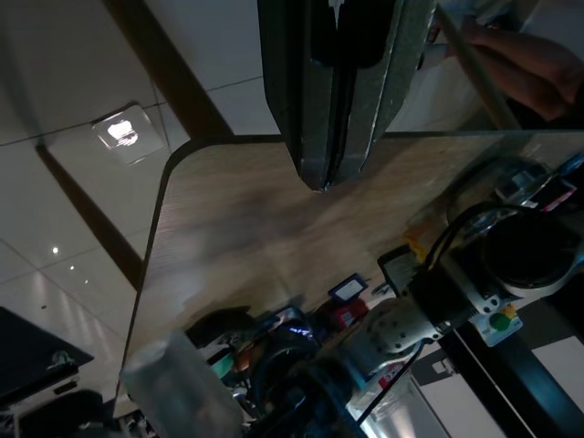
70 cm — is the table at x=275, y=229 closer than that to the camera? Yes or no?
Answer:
Yes.
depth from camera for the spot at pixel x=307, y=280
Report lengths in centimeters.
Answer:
60.6 cm.
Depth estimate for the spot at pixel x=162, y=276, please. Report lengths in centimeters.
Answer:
34.7 cm.
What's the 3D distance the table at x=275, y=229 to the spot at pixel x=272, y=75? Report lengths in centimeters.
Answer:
31.0 cm.
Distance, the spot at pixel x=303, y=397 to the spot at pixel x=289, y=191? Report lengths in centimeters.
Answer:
20.2 cm.
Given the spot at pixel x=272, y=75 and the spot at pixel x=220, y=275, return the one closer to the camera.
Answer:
The spot at pixel x=272, y=75.
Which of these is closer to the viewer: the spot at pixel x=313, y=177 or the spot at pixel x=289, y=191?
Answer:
The spot at pixel x=313, y=177.
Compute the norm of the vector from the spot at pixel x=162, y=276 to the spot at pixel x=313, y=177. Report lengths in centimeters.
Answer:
28.5 cm.
